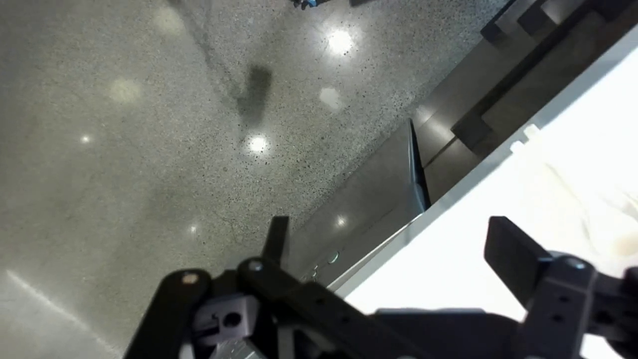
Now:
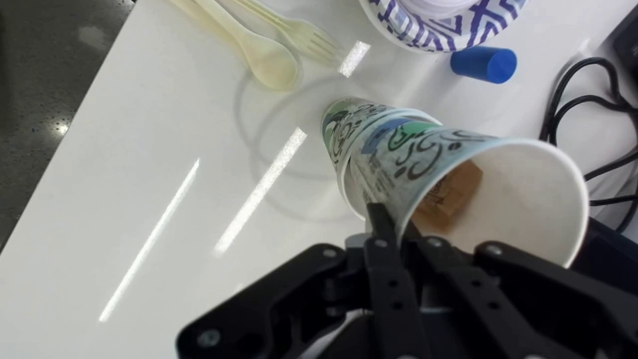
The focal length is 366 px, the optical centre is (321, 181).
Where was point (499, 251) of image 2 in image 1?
on the gripper
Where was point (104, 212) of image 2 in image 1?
hidden
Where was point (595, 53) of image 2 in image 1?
out of view
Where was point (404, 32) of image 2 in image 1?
out of view
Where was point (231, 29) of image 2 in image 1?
[583, 198]
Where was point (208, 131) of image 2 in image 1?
hidden
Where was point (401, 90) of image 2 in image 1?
out of view
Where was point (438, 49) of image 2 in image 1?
out of view
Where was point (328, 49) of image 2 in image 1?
out of view
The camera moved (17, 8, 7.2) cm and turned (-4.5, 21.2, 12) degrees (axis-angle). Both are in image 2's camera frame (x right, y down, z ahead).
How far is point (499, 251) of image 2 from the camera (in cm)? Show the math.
Match in image 1: it moves with the camera, so can't triangulate
Estimated depth ~ 11.9 cm
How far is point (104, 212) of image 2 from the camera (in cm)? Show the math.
Match in image 1: hidden, so can't triangulate
Estimated depth ~ 35.1 cm
